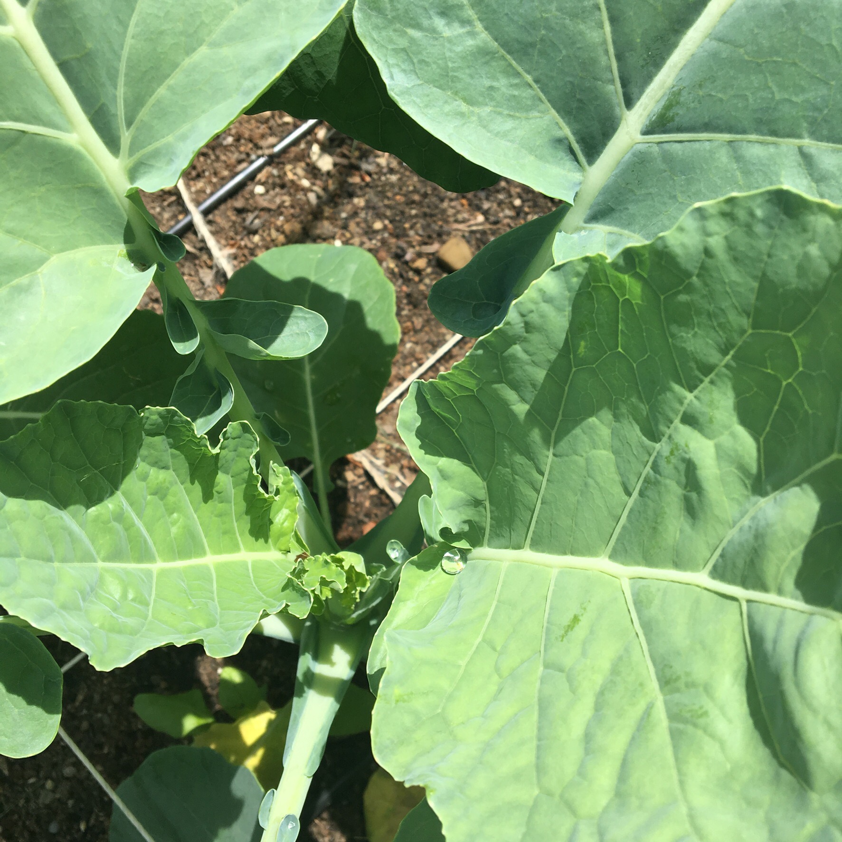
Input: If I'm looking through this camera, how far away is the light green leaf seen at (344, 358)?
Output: 21.7 inches
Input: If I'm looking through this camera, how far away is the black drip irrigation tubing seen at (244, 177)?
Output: 24.4 inches
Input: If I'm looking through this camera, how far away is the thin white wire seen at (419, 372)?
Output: 23.9 inches
